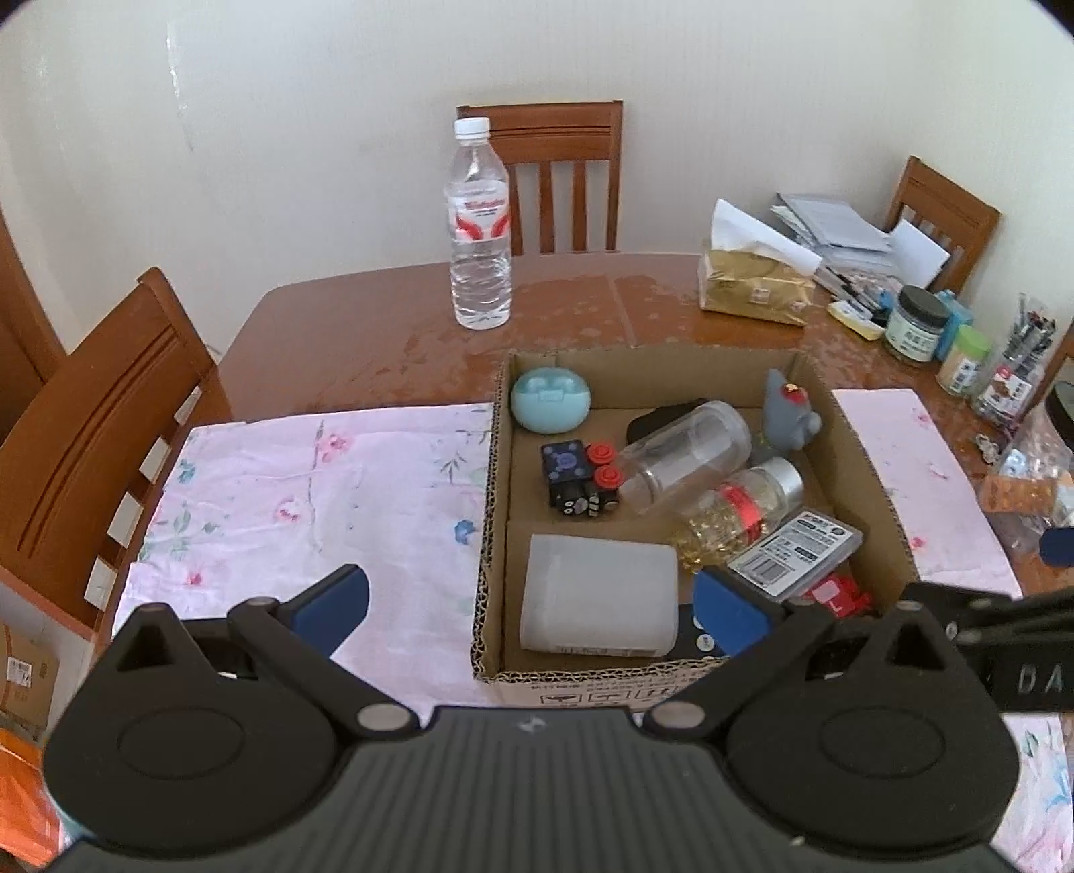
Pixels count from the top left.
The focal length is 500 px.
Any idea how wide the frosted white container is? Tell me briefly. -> About 8.2 cm.
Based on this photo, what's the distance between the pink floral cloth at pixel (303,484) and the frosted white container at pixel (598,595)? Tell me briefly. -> I'd say 25.9 cm.
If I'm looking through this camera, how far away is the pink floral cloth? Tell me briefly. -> It's roughly 37.8 cm from the lens.
